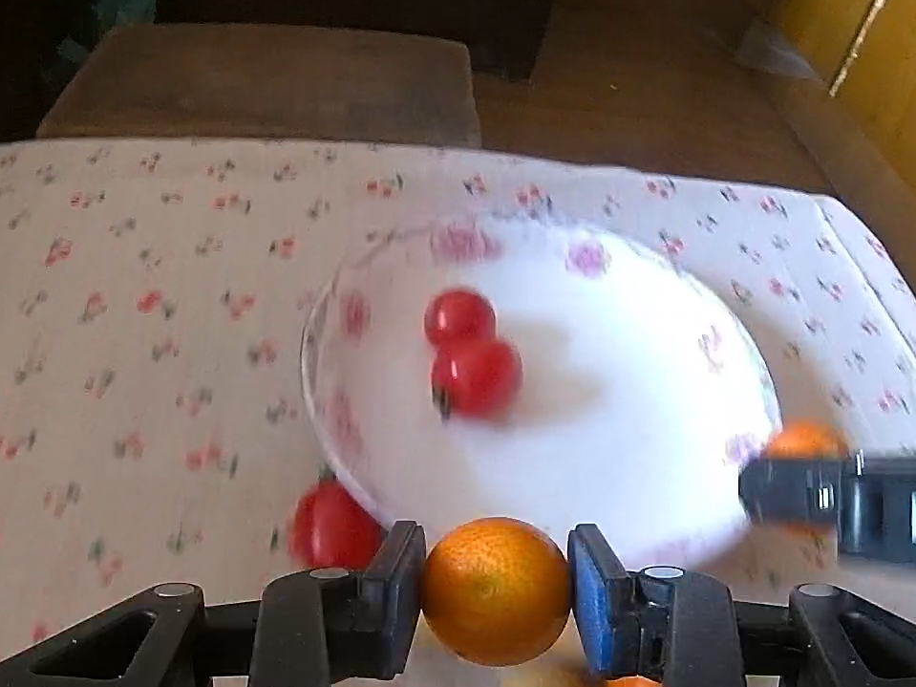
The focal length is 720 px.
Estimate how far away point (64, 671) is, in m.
0.072
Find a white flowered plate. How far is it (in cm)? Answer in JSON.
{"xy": [638, 414], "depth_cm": 29.3}
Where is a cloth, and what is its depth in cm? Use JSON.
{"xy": [50, 418], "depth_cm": 23.6}
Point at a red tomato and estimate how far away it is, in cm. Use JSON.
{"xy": [474, 379], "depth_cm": 25.8}
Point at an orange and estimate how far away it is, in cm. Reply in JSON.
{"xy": [495, 590], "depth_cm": 13.1}
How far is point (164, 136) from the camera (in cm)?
36.2
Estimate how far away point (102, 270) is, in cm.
29.1
